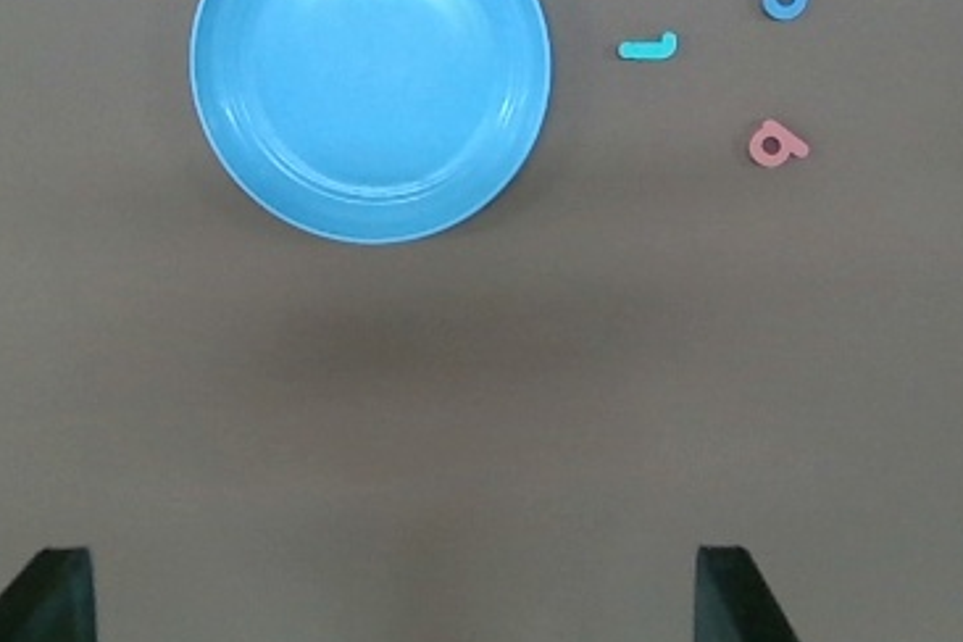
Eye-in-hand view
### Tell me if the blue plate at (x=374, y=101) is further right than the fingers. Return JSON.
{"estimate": false}

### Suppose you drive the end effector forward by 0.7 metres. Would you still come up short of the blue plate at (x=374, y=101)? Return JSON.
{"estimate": false}

